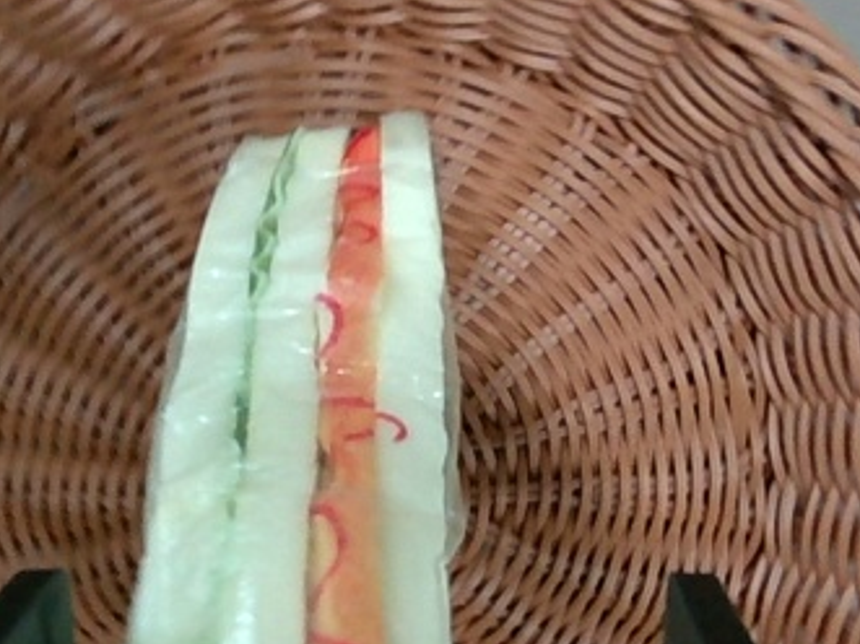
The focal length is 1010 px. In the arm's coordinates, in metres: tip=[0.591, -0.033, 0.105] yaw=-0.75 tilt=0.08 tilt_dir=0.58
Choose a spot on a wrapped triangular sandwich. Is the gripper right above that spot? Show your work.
Wrapped triangular sandwich: at (313, 486)
Spot straight below the gripper: (376, 587)
Error right in the image ~ -0.009 m
Error up in the image ~ 0.017 m
Image right, in the arm's axes = (cos(yaw), sin(yaw)) = (cos(-0.75), sin(-0.75)) = (0.732, -0.682)
Image up, in the arm's axes = (-sin(yaw), cos(yaw)) = (0.682, 0.732)
Move = error right * image right + error up * image up = -0.009 * (0.732, -0.682) + 0.017 * (0.682, 0.732) = (0.005, 0.019) m
Target = tip + move = (0.591, -0.033) + (0.005, 0.019) = (0.596, -0.014) m
Length of the move = sqrt(0.005**2 + 0.019**2) = 0.01965 m
Lined up (within 0.02 m)? 0.01965 < 0.02, so yes
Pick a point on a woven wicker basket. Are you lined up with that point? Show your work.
Woven wicker basket: at (702, 227)
Spot straight below the gripper: (376, 587)
Error right in the image ~ 0.077 m
Error up in the image ~ 0.052 m
Image right, in the arm's axes = (cos(yaw), sin(yaw)) = (cos(-0.75), sin(-0.75)) = (0.732, -0.682)
Image up, in the arm's axes = (-sin(yaw), cos(yaw)) = (0.682, 0.732)
Move = error right * image right + error up * image up = 0.077 * (0.732, -0.682) + 0.052 * (0.682, 0.732) = (0.092, -0.014) m
Target = tip + move = (0.591, -0.033) + (0.092, -0.014) = (0.683, -0.047) m
Length of the move = sqrt(0.092**2 + (-0.014)**2) = 0.093 m
Lined up (within 0.02 m)? 0.093 >= 0.02, so no
